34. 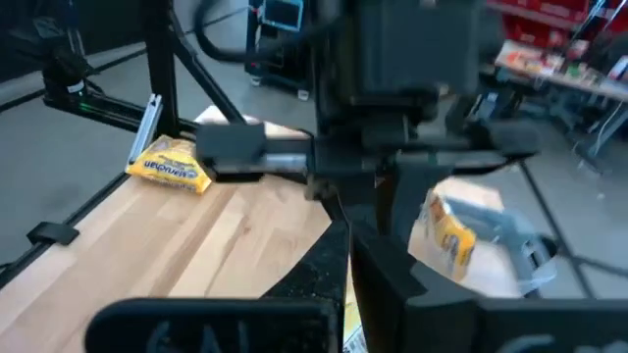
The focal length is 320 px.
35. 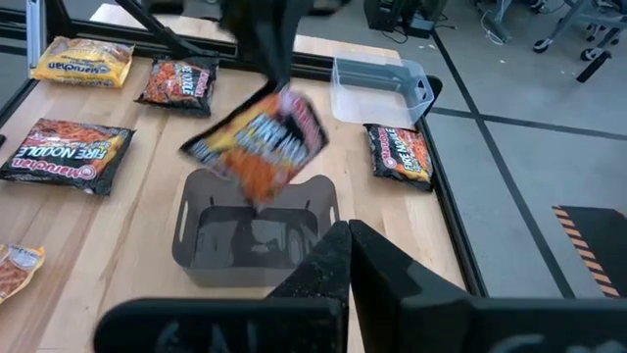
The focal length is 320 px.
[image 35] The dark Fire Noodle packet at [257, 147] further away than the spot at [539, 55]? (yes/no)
no
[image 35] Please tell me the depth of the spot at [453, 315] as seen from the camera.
0.039 m
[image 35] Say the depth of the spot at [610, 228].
1.809 m
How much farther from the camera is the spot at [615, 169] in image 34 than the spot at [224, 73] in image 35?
2.310 m
